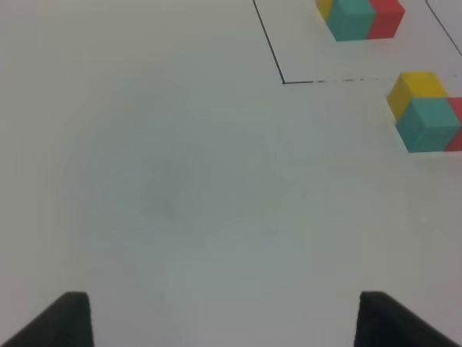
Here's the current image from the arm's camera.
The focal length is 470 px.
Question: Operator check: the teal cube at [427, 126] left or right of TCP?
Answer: right

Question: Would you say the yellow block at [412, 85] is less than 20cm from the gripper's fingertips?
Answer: no

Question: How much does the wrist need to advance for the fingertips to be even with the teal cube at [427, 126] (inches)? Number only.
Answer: 13.5

